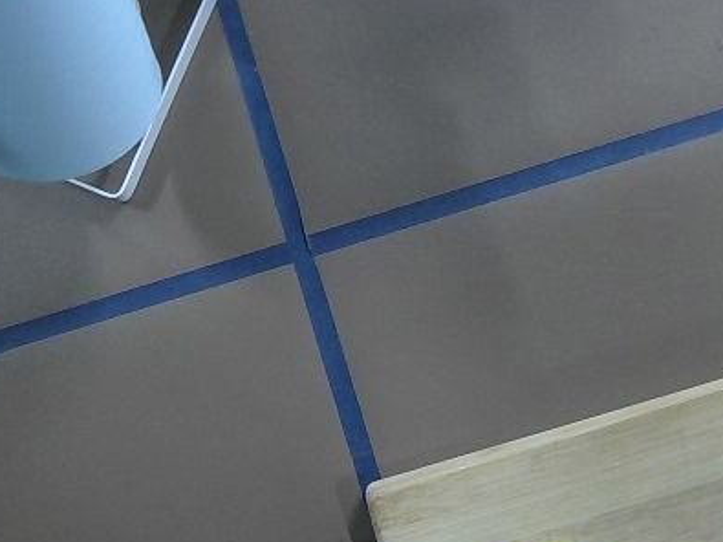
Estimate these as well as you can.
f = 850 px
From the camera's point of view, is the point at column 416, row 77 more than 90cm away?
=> No
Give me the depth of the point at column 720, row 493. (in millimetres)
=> It's roughly 358mm from the lens.
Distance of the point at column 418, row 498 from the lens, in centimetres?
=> That's 35.6cm.
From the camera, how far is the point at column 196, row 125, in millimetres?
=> Estimated at 381mm.
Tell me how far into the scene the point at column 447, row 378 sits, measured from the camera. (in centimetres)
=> 37.4cm, roughly.
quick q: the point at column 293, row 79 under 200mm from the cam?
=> No
